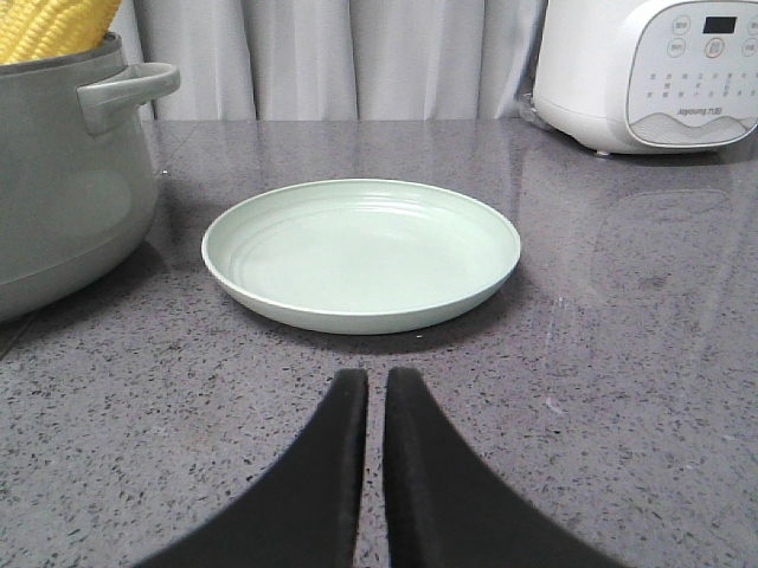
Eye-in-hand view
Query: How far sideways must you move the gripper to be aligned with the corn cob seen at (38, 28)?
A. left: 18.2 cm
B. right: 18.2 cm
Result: A
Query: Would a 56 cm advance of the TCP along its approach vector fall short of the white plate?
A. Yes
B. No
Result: B
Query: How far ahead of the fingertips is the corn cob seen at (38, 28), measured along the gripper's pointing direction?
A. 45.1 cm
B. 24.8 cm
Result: B
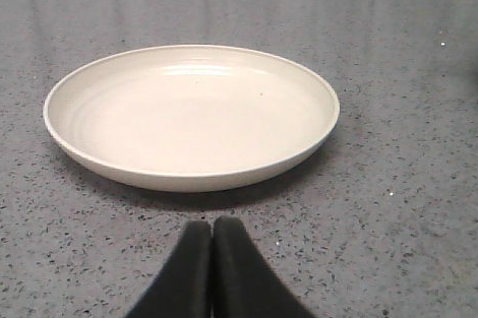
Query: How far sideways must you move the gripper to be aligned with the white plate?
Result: left: 1.7 cm
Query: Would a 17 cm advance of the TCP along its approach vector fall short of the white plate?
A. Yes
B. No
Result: A
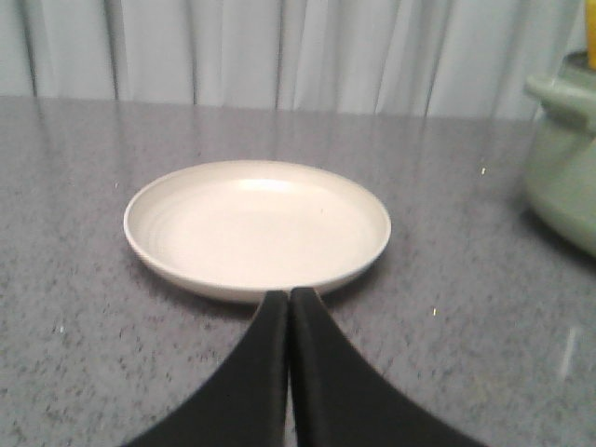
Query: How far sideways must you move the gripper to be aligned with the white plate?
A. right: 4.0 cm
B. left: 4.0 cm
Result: B
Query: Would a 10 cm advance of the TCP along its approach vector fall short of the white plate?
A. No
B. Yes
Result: B
